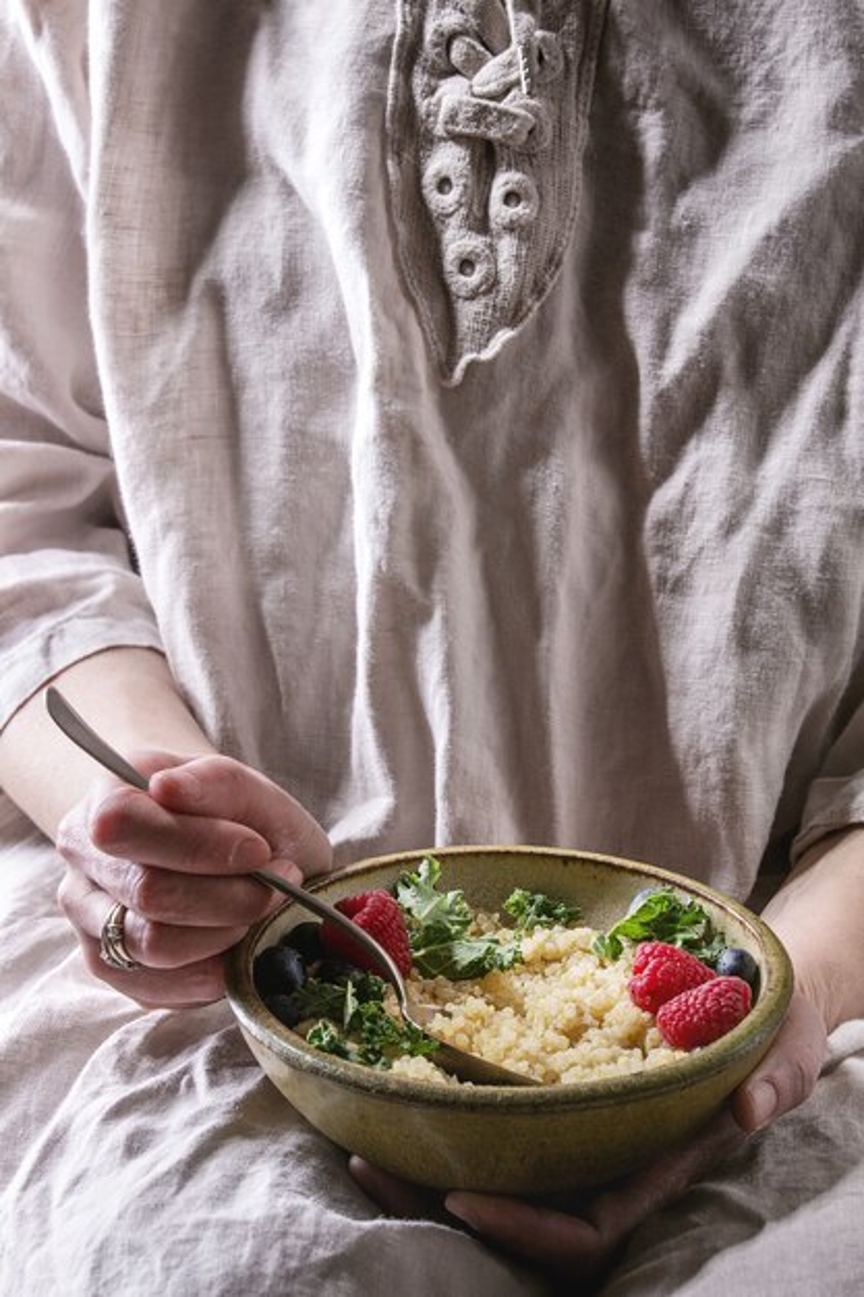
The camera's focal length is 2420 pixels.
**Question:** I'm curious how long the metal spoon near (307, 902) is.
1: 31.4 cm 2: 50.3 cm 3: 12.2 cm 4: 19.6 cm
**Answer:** 4

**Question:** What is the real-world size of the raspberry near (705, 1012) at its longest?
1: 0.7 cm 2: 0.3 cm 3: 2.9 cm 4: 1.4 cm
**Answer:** 3

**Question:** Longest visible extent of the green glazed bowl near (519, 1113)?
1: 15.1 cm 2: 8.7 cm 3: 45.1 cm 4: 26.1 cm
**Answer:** 1

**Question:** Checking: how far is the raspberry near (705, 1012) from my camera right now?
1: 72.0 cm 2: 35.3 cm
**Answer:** 1

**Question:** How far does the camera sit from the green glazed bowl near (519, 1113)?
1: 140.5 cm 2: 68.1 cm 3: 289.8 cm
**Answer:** 2

